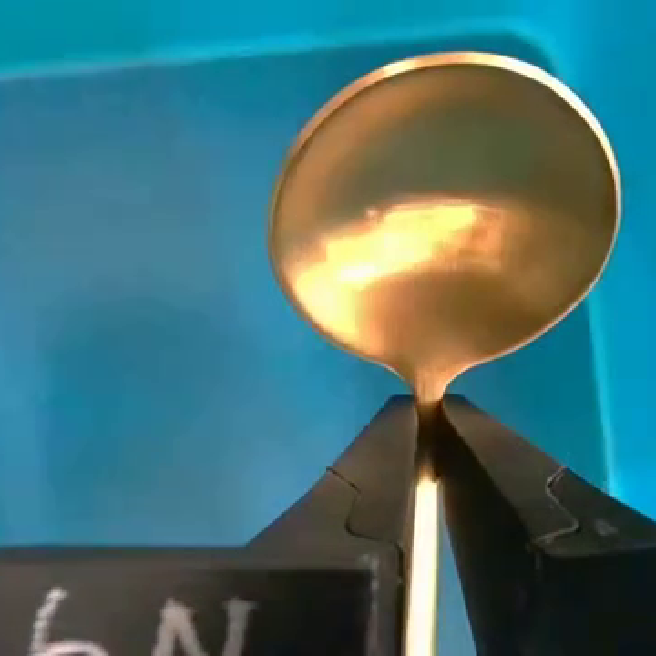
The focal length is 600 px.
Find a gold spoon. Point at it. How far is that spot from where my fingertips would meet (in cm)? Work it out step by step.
Where the fingertips would meet: pixel (438, 424), depth ≈ 10.9 cm
Gold spoon: pixel (447, 199), depth ≈ 10.7 cm
Forward = object depth − fingertip depth = 10.7 − 10.9 = -0.2 cm
Right of the fingertips ≈ 0.1 cm
Down from the fingertips ≈ -4.1 cm
Distance = √(forward² + right² + down²) = √((-0.2)² + 0.1² + (-4.1)²) = 4.1 cm
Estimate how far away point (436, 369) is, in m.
0.11
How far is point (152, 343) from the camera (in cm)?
14.3
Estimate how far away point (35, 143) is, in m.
0.14
